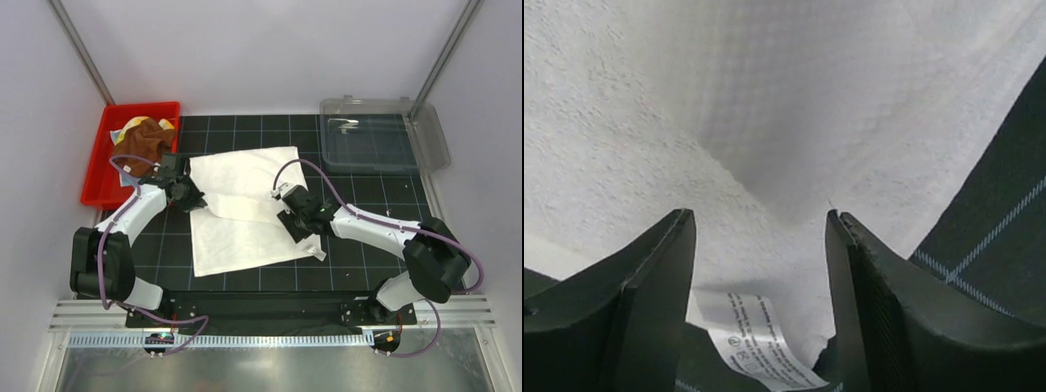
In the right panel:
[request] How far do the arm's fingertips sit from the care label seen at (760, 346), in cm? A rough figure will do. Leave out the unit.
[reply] 6
